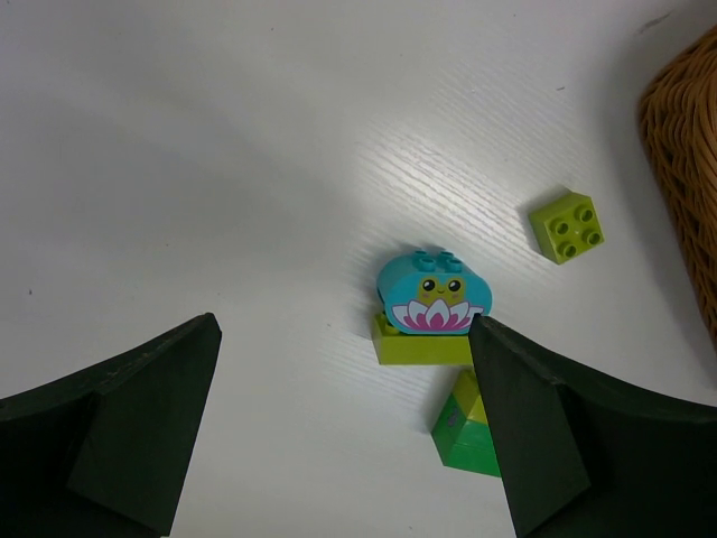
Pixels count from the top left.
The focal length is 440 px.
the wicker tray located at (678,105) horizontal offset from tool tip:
Right 6.8 inches
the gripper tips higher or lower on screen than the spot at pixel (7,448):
Higher
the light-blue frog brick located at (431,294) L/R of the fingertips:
Right
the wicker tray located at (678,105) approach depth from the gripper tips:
5.1 inches
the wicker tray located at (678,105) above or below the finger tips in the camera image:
Above
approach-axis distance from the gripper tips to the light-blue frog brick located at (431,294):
2.7 inches
